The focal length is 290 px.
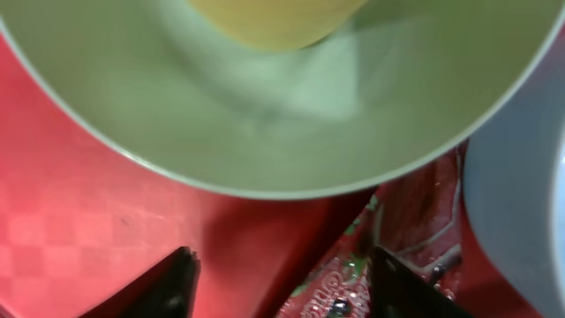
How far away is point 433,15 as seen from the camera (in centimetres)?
8.5

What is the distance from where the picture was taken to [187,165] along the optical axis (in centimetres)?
6.2

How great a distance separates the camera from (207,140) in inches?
3.09

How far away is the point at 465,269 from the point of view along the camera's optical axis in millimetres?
110

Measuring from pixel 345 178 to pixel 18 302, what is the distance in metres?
0.137

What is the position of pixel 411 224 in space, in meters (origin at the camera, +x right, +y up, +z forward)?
(0.048, -0.024, 0.107)

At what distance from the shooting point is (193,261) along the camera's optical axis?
9.3 cm

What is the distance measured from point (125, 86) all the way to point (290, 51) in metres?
0.055

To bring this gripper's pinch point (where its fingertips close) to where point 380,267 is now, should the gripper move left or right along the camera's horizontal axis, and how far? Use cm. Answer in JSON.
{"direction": "right", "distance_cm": 2.9}

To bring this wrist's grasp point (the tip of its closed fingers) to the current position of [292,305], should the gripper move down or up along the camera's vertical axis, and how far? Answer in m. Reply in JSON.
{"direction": "down", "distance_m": 0.022}

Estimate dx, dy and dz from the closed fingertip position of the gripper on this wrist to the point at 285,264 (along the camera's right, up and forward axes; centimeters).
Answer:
(0.2, -0.7, 1.5)

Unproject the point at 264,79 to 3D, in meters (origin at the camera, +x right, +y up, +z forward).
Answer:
(-0.007, 0.029, 0.102)

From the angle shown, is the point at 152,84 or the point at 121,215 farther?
the point at 121,215

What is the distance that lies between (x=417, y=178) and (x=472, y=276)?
0.046m

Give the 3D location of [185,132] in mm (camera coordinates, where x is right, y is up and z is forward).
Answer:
(-26, 7, 77)

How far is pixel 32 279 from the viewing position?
0.362 ft

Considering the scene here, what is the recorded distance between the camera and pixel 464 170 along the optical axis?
4.04 inches

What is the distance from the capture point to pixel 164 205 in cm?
10.8

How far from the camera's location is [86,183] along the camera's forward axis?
0.352 ft

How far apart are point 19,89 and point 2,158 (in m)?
0.027

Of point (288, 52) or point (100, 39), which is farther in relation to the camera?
point (288, 52)

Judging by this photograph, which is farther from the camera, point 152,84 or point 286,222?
point 286,222

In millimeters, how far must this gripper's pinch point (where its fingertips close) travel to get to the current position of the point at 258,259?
18

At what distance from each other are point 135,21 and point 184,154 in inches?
1.99

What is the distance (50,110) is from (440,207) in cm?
14.9
